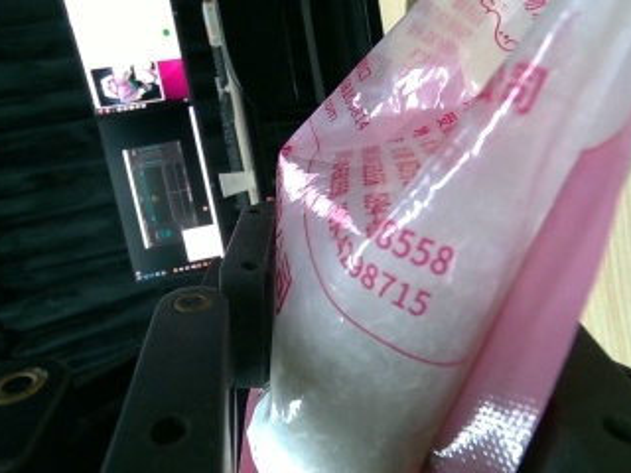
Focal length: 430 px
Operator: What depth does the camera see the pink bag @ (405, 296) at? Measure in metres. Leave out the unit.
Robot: 0.06
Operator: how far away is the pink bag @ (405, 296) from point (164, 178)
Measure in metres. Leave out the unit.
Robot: 1.91
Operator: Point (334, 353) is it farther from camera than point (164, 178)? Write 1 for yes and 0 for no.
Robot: 0
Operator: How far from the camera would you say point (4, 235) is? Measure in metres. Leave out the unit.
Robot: 2.18
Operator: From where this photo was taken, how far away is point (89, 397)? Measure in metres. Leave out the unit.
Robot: 0.07
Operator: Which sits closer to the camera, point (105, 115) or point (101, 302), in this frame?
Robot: point (105, 115)
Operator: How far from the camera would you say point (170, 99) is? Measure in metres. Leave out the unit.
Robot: 1.78
